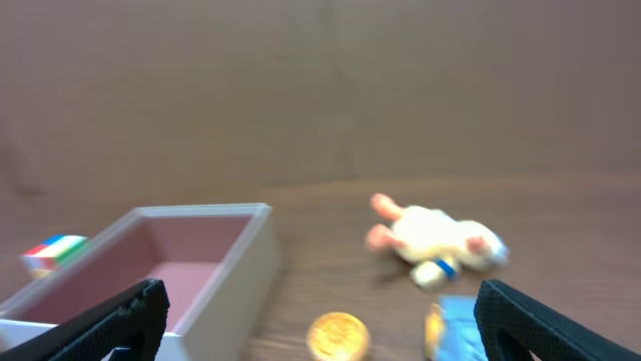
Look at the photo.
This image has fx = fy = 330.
From the fingertips, the distance to the box near (203, 247) comes to 38.6 cm.
